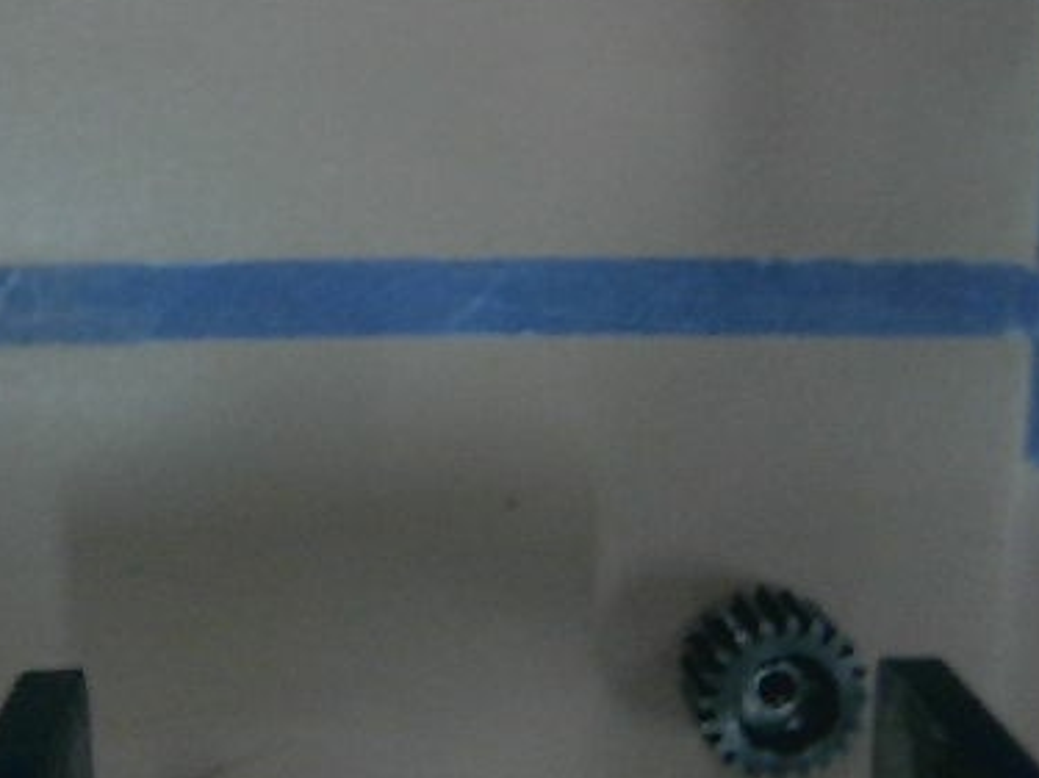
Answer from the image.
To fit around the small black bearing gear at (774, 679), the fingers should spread 22 millimeters.
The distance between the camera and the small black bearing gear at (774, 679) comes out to 167 millimeters.
